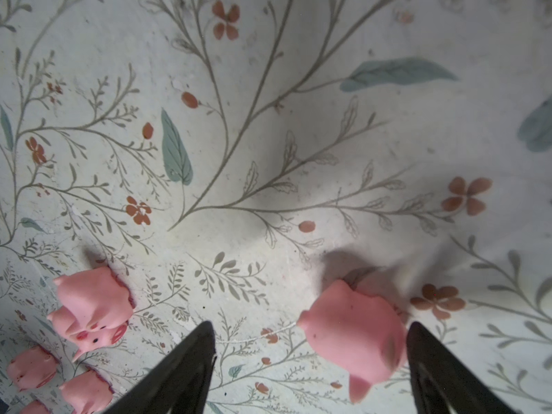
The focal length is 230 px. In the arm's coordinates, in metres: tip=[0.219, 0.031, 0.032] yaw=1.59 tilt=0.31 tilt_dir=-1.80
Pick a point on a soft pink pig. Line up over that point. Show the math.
Soft pink pig: pixel (354, 328)
Where the gripper would land: (313, 320)
Gap right in the picture ≈ 0.018 m
Gap up in the picture ≈ 0.001 m
Picture right, in the arm's axes = (cos(yaw), sin(yaw)) = (cos(1.59), sin(1.59)) = (-0.019, 1.000)
Picture up, in the arm's axes = (-sin(yaw), cos(yaw)) = (-1.000, -0.019)
Move = gap right × picture right + gap up × picture up = 0.018 × (-0.019, 1.000) + 0.001 × (-1.000, -0.019) = (-0.001, 0.018) m
New position = tip + move = (0.219, 0.031) + (-0.001, 0.018) = (0.218, 0.049) m
Length of the move = √((-0.001)² + 0.018²) = 0.018 m
Lined up already (within 0.02 m)? 0.018 < 0.02, so yes
